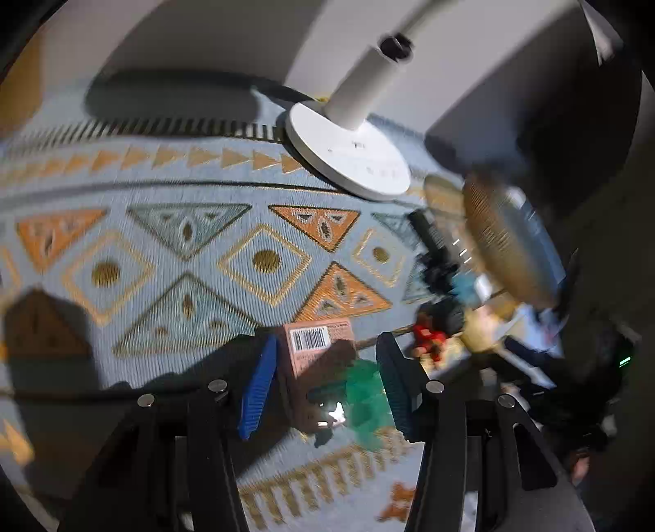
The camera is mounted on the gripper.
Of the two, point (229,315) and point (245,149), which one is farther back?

point (245,149)

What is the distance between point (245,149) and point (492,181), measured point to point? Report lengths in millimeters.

426 mm

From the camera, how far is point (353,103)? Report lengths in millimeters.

222 mm

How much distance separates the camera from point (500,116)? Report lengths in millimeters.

339 mm

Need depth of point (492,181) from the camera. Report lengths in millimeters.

369 mm

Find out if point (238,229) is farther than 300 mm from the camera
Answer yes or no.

no

